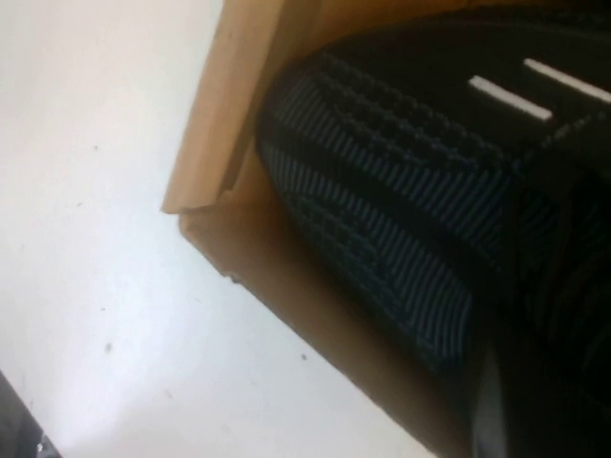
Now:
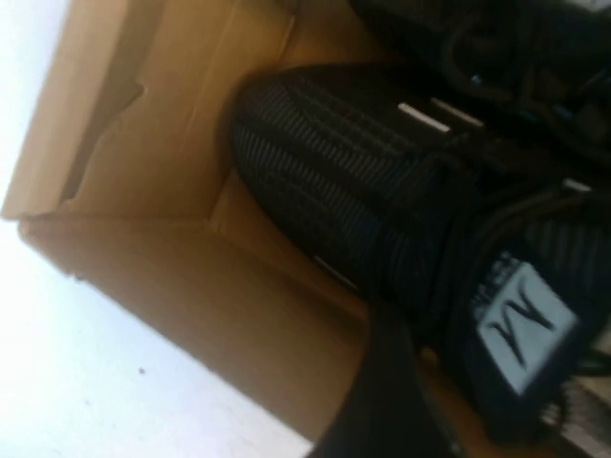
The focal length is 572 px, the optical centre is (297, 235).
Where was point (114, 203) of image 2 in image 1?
[272, 193]
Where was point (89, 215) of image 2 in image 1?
[247, 206]
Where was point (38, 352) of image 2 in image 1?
[205, 326]
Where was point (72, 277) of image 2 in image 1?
[227, 277]
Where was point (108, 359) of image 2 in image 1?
[268, 340]
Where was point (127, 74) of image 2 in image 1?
[287, 53]
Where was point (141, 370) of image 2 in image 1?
[300, 355]
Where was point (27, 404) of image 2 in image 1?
[195, 374]
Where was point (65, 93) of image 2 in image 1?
[223, 79]
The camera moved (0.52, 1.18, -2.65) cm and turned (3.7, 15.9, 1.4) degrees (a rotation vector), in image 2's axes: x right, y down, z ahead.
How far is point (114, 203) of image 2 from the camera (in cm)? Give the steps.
Same point in image 1: (272, 193)
Lens distortion: small
Without the rotation = (272, 193) rotated by (-3.7, -15.9, -1.4) degrees = (106, 232)
Shift in y = 232 - 203 = 29 px
Pixels from centre = 232 - 235 = -3 px
Depth = (focal length · move down - pixels from centre · move ahead) / shift = (572 · 1.18 - (-3) · (-2.65)) / 29 = (674.96 - 7.95) / 29 = 667.01 / 29 = 23.0 cm
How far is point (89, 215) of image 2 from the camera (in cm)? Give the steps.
Same point in image 1: (247, 206)
Lens distortion: small
Without the rotation = (247, 206) rotated by (-3.7, -15.9, -1.4) degrees = (78, 246)
Shift in y = 246 - 215 = 31 px
Pixels from centre = 246 - 235 = 11 px
Depth = (focal length · move down - pixels from centre · move ahead) / shift = (572 · 1.18 - 11 · (-2.65)) / 31 = (674.96 - (-29.15)) / 31 = 704.11 / 31 = 22.7 cm
